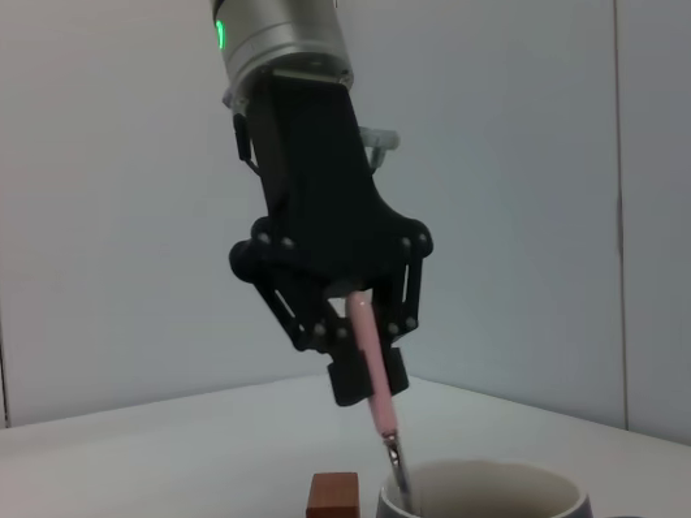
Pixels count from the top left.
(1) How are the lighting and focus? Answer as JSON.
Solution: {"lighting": "even, indoor", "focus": "slightly soft"}
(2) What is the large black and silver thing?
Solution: It is a robot arm with a gripper.
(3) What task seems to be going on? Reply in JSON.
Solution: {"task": "putting a pink-handled utensil into a white container or taking it out"}
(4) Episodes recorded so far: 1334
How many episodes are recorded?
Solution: 1334 episodes
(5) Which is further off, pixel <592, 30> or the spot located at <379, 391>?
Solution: Pixel <592, 30>.
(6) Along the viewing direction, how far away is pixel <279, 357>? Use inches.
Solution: 37.7 inches.
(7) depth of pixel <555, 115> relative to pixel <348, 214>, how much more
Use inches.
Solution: 15.0 inches.
